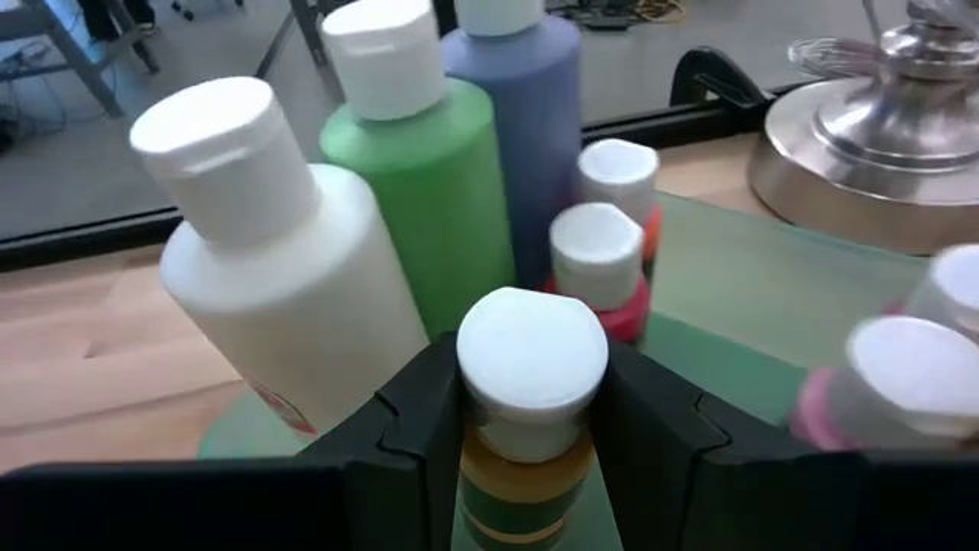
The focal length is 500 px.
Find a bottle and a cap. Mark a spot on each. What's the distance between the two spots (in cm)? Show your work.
Bottle: pixel (283, 277), depth ≈ 9.4 cm
Cap: pixel (378, 31), depth ≈ 11.2 cm
Gap in the image plane ≈ 5.7 cm
Depth gap = 11.2 - 9.4 = 1.8 cm
Distance = √(gap in the image plane² + depth gap²) = √(5.7² + 1.8²) = 6.0 cm
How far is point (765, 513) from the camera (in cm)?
5.0
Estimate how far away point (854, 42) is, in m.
0.320
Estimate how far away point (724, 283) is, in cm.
25.1
